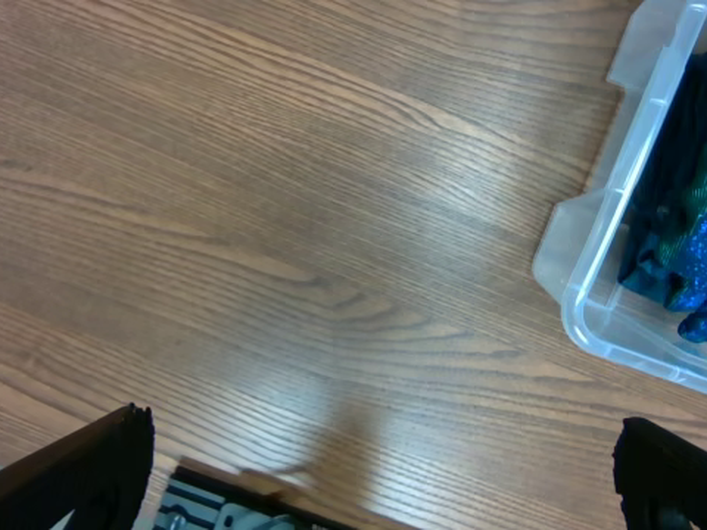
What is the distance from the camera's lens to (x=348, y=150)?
1.275 ft

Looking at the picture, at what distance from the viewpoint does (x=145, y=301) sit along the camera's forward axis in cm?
41.7

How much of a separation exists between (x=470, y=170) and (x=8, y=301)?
0.409 metres

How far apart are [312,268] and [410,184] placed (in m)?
0.106

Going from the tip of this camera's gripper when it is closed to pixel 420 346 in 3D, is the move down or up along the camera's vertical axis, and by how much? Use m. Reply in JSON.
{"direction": "down", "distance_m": 0.035}

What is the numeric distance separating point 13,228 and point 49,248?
0.109ft

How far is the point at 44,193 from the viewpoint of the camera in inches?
16.21

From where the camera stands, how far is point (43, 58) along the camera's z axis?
398 millimetres

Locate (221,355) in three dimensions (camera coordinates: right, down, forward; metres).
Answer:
(-0.113, 0.078, 0.419)

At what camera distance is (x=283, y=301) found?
1.339 ft

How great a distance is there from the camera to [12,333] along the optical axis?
0.431 meters

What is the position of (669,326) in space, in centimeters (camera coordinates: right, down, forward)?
(26.3, 5.1, 38.0)

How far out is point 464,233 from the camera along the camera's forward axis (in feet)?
1.281

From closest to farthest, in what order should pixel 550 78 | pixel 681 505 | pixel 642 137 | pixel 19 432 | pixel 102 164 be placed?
pixel 681 505, pixel 642 137, pixel 550 78, pixel 102 164, pixel 19 432

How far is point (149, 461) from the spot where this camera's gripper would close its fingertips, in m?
0.047

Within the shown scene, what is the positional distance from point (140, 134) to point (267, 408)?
0.253 m

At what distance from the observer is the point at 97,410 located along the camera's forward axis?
1.425ft

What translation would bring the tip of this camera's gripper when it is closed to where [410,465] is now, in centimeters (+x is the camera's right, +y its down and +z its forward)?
(4.6, 14.5, 32.6)

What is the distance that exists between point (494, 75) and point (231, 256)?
0.849ft

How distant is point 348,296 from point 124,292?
19.1cm

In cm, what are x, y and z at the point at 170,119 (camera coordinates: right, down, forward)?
(-14.8, -11.8, 39.6)

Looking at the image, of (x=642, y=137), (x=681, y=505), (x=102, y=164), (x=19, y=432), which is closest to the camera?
(x=681, y=505)

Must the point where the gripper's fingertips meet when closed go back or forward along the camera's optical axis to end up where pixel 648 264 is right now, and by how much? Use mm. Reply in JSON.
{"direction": "forward", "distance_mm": 218}

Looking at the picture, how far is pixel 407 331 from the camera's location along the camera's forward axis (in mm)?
404

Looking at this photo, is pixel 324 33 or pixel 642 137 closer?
pixel 642 137

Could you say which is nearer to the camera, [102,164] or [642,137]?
[642,137]

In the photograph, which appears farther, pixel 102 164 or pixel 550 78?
pixel 102 164
